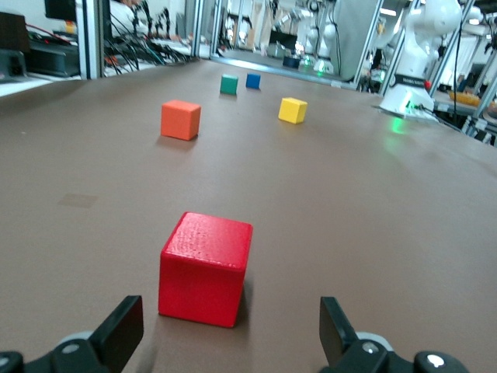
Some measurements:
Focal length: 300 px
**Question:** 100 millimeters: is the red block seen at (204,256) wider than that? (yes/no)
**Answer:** no

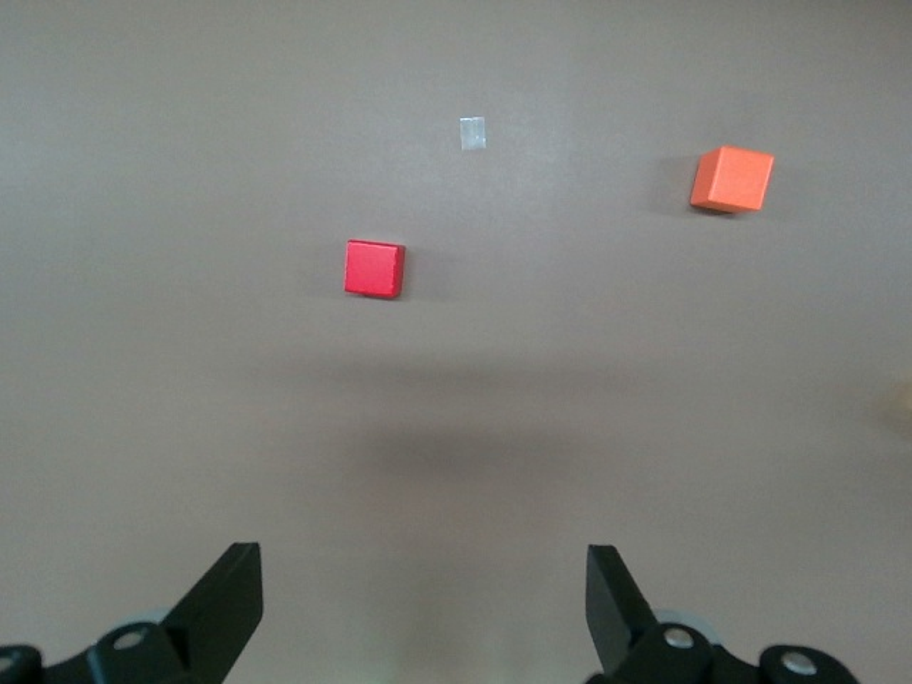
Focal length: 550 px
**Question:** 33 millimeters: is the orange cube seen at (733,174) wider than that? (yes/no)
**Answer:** yes

